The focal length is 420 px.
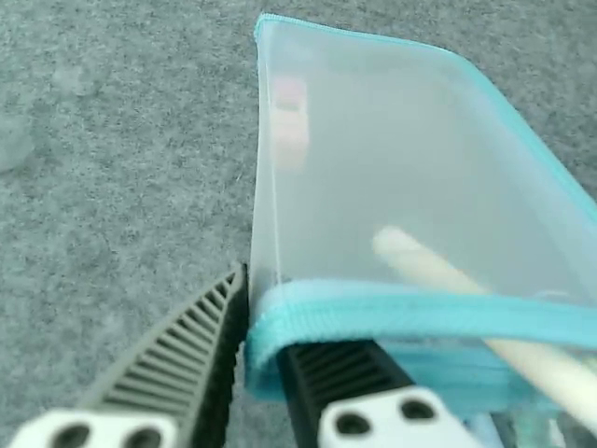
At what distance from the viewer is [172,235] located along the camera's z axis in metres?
0.199

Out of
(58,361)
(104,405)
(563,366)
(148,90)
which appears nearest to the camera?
(104,405)

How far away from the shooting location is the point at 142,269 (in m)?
0.192

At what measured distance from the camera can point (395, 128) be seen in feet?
0.749

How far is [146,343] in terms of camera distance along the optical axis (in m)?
0.094

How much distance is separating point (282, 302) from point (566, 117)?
0.708 ft

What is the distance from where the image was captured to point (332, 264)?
19.0 cm

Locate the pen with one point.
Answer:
(429,271)

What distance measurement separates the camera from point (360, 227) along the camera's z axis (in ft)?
0.664

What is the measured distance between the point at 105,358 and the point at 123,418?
0.402 ft

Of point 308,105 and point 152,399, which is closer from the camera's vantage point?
point 152,399

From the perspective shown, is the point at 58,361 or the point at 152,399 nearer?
the point at 152,399

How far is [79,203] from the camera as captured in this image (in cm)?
20.1

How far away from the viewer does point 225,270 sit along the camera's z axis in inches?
7.64

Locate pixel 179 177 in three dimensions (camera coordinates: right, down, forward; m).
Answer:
(-0.058, -0.024, 0.208)

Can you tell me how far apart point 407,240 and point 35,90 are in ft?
0.668

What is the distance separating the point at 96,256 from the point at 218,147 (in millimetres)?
78

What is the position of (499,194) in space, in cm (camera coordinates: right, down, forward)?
(10.3, -1.7, 21.6)
